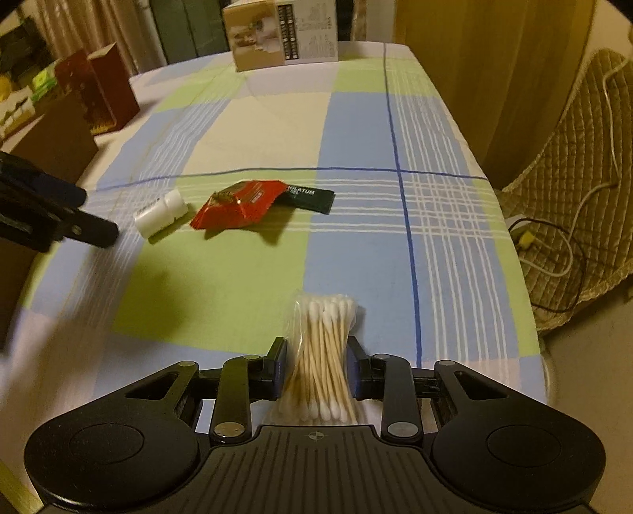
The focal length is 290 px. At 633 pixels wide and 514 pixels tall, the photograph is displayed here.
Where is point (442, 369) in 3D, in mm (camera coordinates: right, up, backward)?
(43, -30, -82)

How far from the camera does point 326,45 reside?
37.9cm

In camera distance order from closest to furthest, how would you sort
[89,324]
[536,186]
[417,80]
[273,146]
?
[89,324]
[273,146]
[417,80]
[536,186]

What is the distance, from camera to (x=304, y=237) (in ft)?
0.687

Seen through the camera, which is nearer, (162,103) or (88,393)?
(88,393)

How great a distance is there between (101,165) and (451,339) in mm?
444

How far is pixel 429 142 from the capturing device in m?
0.258

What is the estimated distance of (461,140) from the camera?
257 mm

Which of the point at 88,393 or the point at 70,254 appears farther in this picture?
the point at 70,254

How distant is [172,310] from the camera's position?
0.619 feet

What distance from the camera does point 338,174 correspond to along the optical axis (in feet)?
0.789

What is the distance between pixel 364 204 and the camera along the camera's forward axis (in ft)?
0.724

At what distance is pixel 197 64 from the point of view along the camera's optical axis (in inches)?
18.64

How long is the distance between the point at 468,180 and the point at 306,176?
146 millimetres

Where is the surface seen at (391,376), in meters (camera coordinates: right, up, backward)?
(0.025, -0.031, -0.082)

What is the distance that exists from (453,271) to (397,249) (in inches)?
1.66

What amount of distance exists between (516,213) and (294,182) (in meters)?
0.626

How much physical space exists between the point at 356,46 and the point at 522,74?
410 millimetres

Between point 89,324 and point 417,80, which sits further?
point 417,80

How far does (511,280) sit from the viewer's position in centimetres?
17.4

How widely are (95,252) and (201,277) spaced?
0.132 m

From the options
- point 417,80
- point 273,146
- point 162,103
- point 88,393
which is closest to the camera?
point 88,393

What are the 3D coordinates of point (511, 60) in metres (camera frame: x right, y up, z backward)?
(0.461, 0.483, -0.408)
